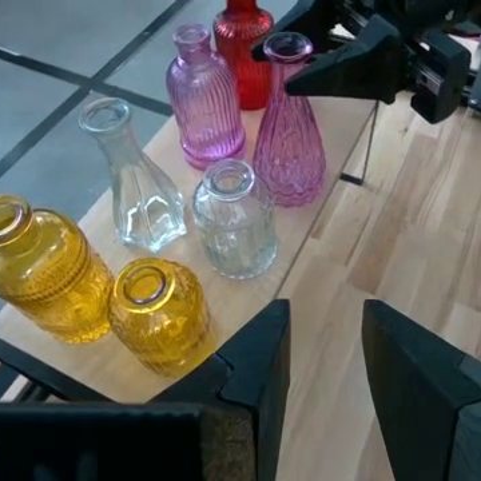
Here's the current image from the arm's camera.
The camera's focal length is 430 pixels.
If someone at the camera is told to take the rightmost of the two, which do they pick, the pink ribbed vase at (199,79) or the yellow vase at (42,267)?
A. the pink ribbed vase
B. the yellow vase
A.

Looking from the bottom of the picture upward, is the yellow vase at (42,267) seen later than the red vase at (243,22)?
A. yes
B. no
B.

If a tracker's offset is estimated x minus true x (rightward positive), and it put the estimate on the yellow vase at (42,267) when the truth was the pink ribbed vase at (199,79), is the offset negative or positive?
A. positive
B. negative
B.

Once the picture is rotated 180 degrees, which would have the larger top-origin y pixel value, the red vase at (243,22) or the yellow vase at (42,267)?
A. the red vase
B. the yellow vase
A.

